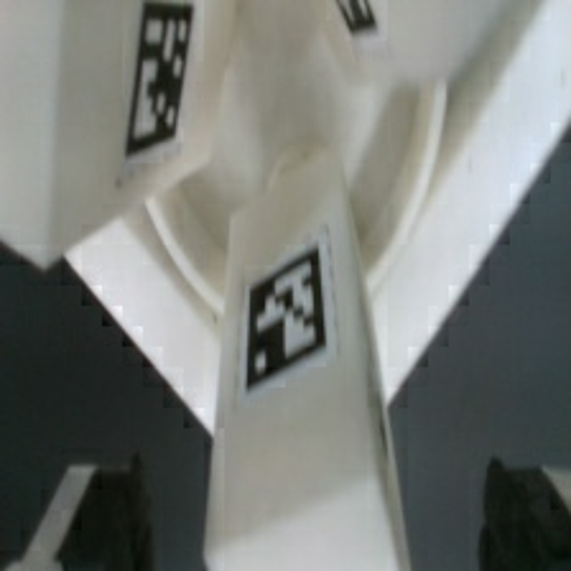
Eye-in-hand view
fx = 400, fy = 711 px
The distance from the camera to the spot at pixel [128, 312] exceeds that to the spot at pixel [172, 115] by 41 mm.
The distance from the camera to the spot at pixel [536, 411] exceeds that to the spot at pixel [225, 388] by 80 mm.
Measured from the camera, the spot at pixel [217, 493] is 85 mm away.
For the spot at pixel [243, 169] versus the spot at pixel [131, 195], closer to the camera is the spot at pixel [131, 195].
The 3D distance between the spot at pixel [243, 169] and the spot at pixel [225, 388] comes to 66 mm.
